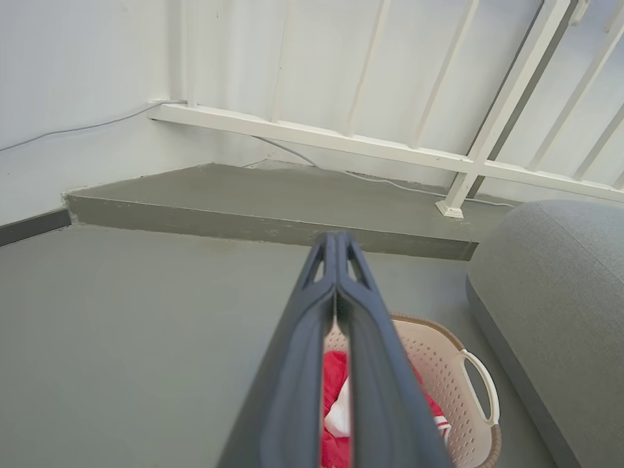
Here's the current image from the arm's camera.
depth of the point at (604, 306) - 0.424 meters
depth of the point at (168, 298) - 0.628 meters
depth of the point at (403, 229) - 0.863 meters
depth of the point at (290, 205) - 0.844 meters
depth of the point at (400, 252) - 0.882 meters
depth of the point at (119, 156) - 0.729 meters
